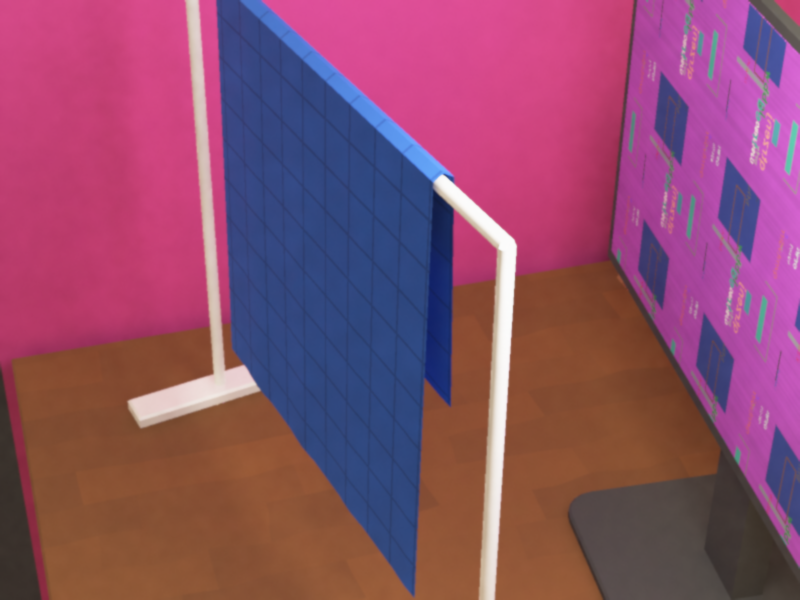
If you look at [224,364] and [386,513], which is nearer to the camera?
[386,513]

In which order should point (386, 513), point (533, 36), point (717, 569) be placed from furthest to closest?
point (533, 36) > point (717, 569) > point (386, 513)

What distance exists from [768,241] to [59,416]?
2.129 feet

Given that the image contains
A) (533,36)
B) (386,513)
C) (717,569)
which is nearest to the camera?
(386,513)

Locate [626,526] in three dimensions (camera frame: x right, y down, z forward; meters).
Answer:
(0.178, 0.178, 1.227)

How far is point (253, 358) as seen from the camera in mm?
1219

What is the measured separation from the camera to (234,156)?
1142 millimetres

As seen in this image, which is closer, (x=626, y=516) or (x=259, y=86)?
(x=259, y=86)

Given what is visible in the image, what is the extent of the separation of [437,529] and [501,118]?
41.1 centimetres

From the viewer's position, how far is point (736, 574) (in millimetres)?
1149

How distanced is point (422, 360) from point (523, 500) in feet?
1.202

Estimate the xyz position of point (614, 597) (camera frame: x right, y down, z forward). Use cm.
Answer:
(16.0, 22.2, 116.5)

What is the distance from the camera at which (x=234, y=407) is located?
136.0cm

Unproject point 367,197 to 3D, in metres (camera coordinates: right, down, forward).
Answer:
(-0.020, -0.062, 0.945)

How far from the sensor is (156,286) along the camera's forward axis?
1438 mm

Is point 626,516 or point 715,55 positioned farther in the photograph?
point 626,516

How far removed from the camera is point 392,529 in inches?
41.19

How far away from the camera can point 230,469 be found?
1294mm

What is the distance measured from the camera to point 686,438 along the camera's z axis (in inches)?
52.40

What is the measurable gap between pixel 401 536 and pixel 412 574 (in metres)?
0.026

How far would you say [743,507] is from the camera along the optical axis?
1.119m

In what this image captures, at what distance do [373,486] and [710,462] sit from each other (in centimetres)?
37.2
